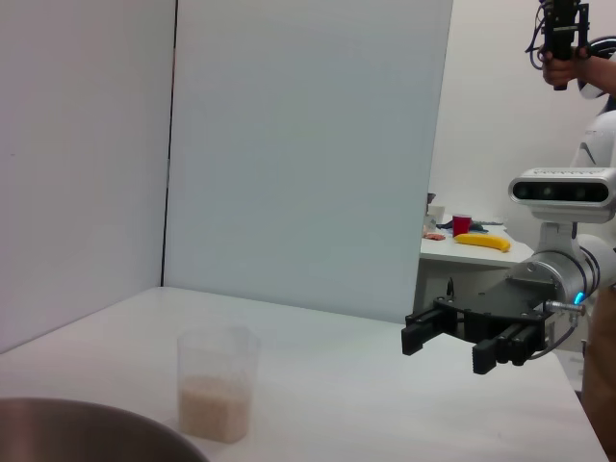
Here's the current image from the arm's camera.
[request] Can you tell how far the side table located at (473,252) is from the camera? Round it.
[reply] About 71 in from the camera.
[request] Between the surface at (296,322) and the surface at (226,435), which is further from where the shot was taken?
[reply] The surface at (296,322) is the more distant one.
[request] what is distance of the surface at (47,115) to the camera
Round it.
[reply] It's 25 in away.
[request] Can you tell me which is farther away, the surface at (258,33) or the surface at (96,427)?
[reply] The surface at (258,33), it's more distant.
